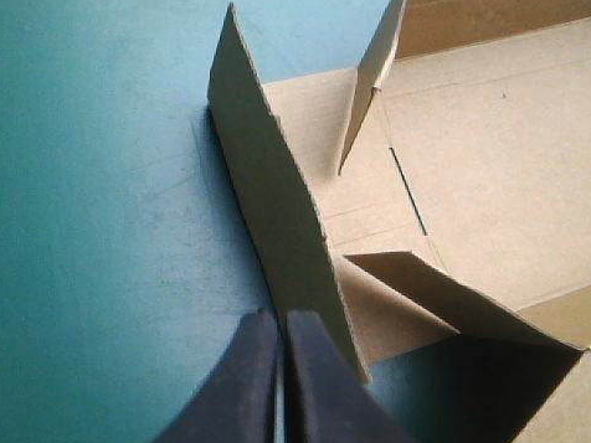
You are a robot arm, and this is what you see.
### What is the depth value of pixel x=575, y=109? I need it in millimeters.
Roughly 408 millimeters

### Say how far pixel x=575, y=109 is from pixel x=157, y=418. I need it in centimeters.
Roughly 32.1 centimeters

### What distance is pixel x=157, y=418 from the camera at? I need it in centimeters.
Roughly 31.6 centimeters

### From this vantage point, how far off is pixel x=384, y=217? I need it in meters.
Roughly 0.361 meters

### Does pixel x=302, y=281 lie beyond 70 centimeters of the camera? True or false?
False

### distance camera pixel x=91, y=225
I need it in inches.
Roughly 13.2 inches

